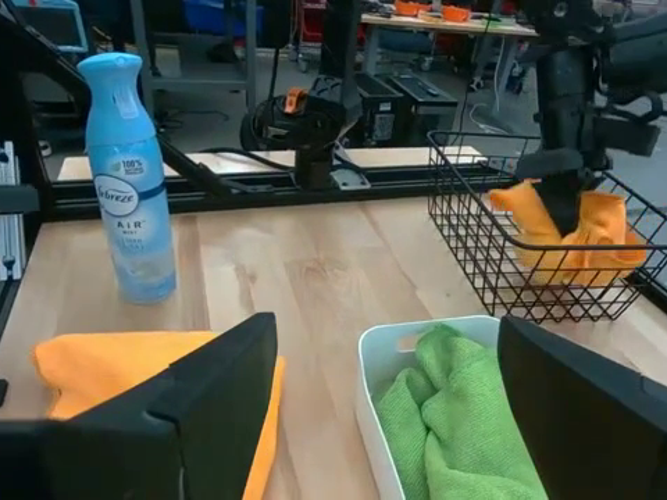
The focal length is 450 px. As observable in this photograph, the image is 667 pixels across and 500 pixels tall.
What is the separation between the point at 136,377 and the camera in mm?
350

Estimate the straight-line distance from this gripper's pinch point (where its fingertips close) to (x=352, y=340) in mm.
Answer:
355

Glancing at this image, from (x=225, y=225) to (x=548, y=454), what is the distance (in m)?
0.552

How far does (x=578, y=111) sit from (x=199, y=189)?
1.537 ft

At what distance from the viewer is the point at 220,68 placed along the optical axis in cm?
269.8

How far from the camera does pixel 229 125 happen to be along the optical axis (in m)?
2.891

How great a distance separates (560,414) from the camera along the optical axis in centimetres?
7.8

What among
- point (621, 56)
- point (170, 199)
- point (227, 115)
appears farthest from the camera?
point (227, 115)

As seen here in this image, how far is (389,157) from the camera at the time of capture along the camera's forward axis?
811mm

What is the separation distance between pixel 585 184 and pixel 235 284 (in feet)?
1.270

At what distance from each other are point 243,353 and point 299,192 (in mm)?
583

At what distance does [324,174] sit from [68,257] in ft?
1.117

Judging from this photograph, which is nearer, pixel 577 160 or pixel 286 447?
pixel 286 447

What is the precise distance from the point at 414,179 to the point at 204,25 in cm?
265.5

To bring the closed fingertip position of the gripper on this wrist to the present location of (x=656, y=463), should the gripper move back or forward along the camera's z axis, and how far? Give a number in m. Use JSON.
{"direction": "back", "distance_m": 0.051}

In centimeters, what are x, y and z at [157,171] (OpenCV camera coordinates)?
(-15.6, -7.0, 40.3)

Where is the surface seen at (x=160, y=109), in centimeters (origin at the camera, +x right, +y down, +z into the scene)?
(-109.9, -89.8, 289.0)

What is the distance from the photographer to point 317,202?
0.663 meters

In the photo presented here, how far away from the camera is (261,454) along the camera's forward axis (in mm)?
331

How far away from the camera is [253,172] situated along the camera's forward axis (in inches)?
26.85

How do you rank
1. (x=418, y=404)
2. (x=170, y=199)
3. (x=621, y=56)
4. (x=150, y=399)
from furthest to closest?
(x=170, y=199), (x=621, y=56), (x=418, y=404), (x=150, y=399)

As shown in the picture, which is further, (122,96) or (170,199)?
(170,199)

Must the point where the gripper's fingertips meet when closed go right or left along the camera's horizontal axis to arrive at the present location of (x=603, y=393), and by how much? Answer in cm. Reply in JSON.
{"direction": "right", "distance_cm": 2.7}

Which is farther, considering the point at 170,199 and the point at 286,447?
the point at 170,199

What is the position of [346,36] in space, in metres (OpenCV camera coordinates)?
(0.016, -0.253, 0.532)

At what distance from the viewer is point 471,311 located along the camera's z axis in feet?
1.665

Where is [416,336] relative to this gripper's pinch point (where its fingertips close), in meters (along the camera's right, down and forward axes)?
(0.054, 0.053, 0.260)
